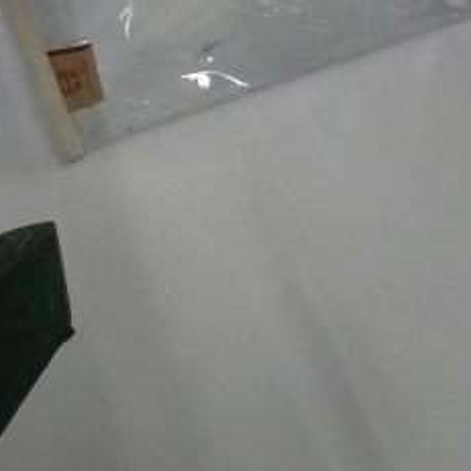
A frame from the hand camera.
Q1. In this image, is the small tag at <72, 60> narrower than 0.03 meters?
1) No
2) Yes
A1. 2

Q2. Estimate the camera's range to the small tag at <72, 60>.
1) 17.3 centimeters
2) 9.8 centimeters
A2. 1

